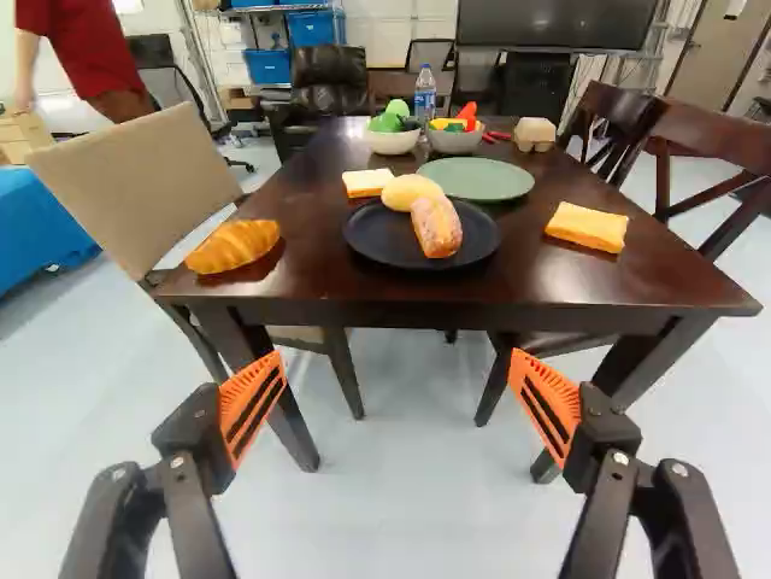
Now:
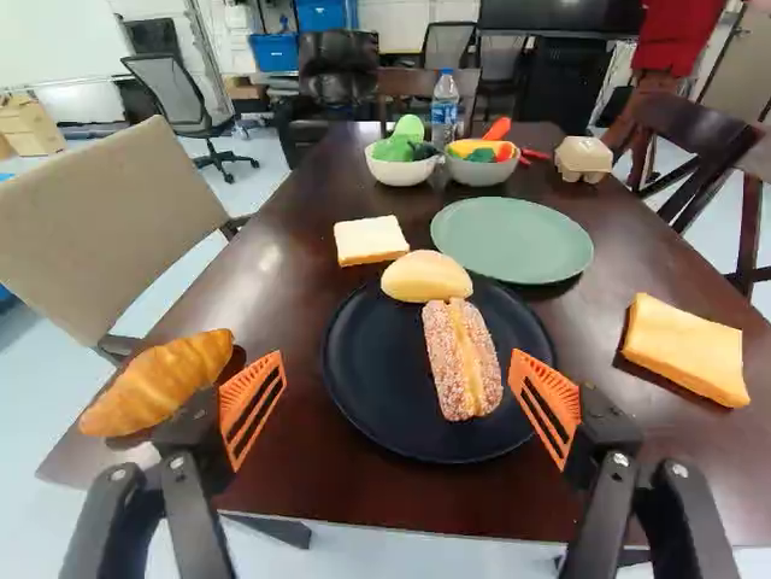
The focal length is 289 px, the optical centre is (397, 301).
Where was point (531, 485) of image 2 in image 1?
[481, 283]
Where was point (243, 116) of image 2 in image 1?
[238, 125]
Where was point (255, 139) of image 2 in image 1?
[249, 147]
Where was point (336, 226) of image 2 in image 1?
[344, 173]
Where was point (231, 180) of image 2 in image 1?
hidden
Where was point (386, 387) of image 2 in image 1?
[388, 247]
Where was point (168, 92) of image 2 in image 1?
[169, 98]
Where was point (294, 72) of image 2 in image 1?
[286, 85]
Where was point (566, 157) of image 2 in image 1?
[521, 132]
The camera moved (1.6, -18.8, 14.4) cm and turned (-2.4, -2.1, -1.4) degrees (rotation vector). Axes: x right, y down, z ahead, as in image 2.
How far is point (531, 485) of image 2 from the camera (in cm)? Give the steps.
Match in image 1: (481, 283)
Lens distortion: small
Without the rotation = (481, 283) rotated by (2.4, 2.1, 1.4) degrees = (493, 273)
Disparity in y = 273 - 485 = -212 px
Pixels from centre = 273 - 301 = -28 px
Depth = (focal length · move down - pixels from centre · move ahead) / disparity = (289 · (-18.8) - (-28) · 14.4) / (-212) = (-5433.2 - (-403.2)) / (-212) = -5030 / (-212) = 23.7 cm
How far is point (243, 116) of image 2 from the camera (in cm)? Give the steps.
Match in image 1: (238, 125)
Lens distortion: small
Without the rotation = (238, 125) rotated by (2.4, 2.1, 1.4) degrees = (252, 108)
Disparity in x = 252 - 243 = 9 px, too small to triangulate
Estimated depth ≈ 349.8 cm
